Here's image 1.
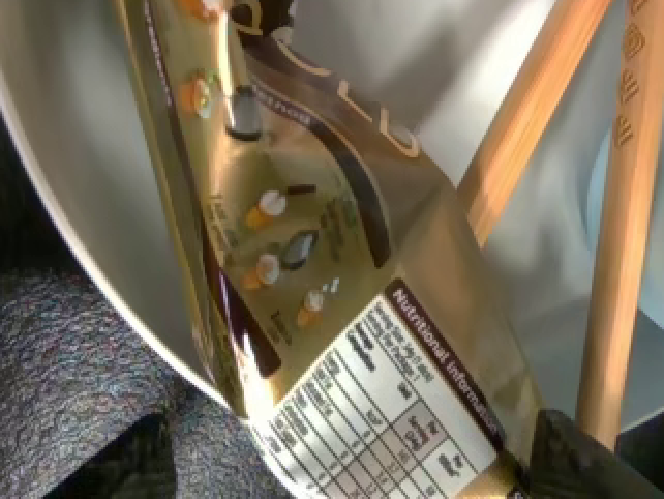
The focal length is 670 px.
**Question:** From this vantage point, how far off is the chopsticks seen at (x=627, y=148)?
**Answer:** approx. 10.8 centimeters

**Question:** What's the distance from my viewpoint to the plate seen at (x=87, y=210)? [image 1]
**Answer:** approx. 8.8 centimeters

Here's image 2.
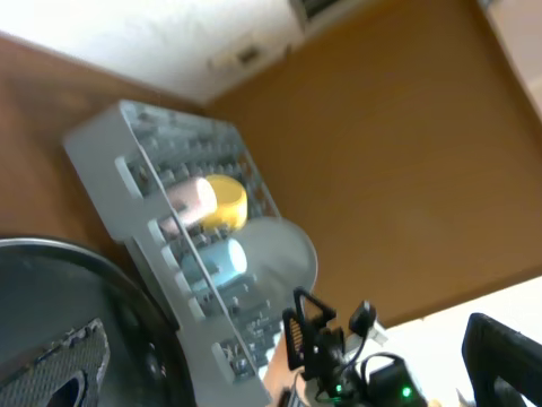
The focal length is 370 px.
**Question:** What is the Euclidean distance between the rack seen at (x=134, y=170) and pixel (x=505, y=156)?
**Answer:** approx. 90.8 centimeters

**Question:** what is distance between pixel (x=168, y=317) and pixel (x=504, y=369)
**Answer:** approx. 50.3 centimeters

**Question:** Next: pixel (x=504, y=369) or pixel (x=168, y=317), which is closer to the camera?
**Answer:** pixel (x=504, y=369)

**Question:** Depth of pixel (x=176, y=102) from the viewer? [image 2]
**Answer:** approx. 96.1 centimeters

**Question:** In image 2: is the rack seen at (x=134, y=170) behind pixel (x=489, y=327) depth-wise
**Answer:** yes

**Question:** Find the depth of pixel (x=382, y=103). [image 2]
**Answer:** approx. 100.2 centimeters

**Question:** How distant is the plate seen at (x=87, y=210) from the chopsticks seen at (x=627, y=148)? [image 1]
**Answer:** approx. 8.4 centimeters

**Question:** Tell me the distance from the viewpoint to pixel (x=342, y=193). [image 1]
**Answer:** approx. 7.0 centimeters

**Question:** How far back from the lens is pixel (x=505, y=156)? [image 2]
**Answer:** approx. 93.1 centimeters

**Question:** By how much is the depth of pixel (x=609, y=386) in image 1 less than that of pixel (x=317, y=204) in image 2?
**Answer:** 94.7 centimeters

